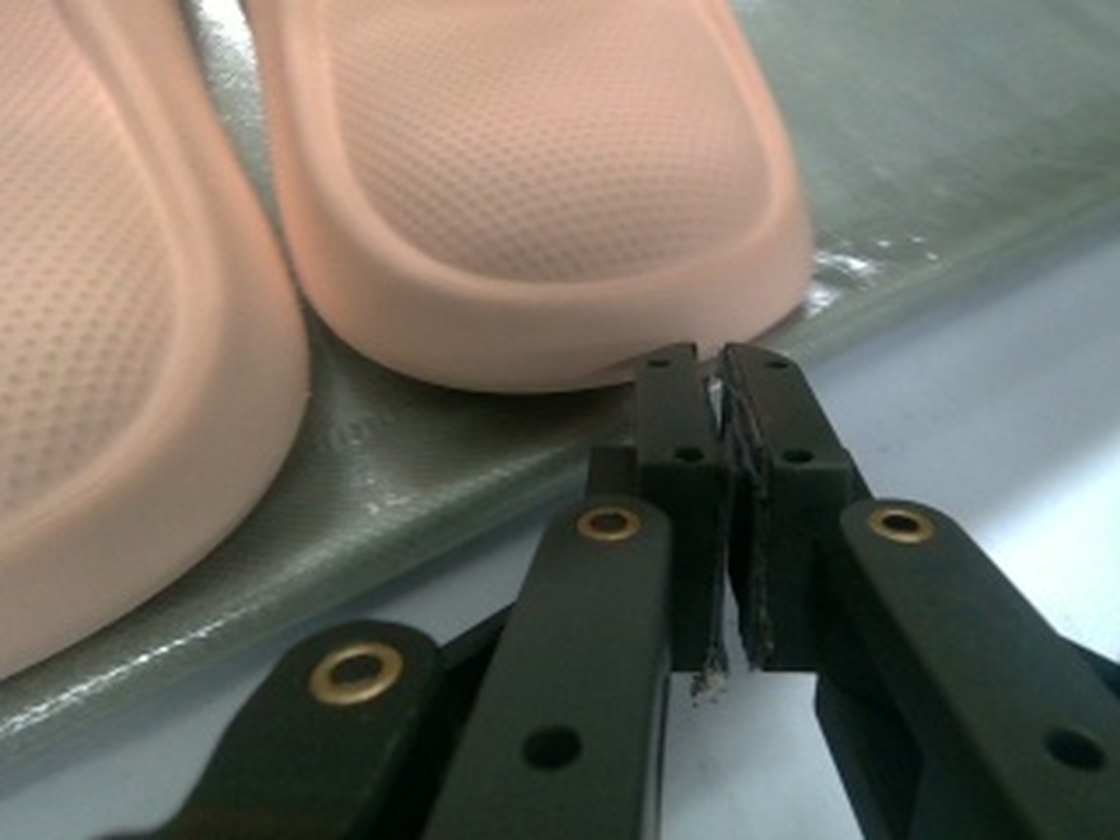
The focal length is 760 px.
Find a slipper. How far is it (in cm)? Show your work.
Location: (540, 183)
Edges: (281, 196), (799, 196)
Span in pixels = 799 - 281 = 518 px
Real span ~ 8.1 cm
Depth = focal length * real span / span in pixels = 760 * 8.1 / 518 = 11.9 cm
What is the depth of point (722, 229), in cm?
11.5
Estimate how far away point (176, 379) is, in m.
0.090
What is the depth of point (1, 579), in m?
0.079
